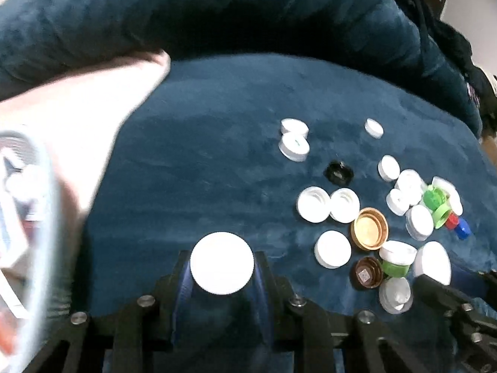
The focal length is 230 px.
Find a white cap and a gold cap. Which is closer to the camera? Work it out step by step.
White cap: at (221, 263), depth ~ 12.2 cm
Gold cap: at (369, 228), depth ~ 19.9 cm
Comparison: 12.2 < 19.9
Closer: white cap
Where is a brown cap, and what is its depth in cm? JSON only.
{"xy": [368, 272], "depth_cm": 18.2}
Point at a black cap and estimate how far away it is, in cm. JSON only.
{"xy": [339, 172], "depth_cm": 22.8}
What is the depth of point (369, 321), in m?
0.062
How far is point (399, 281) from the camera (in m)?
0.166
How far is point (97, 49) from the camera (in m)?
0.356
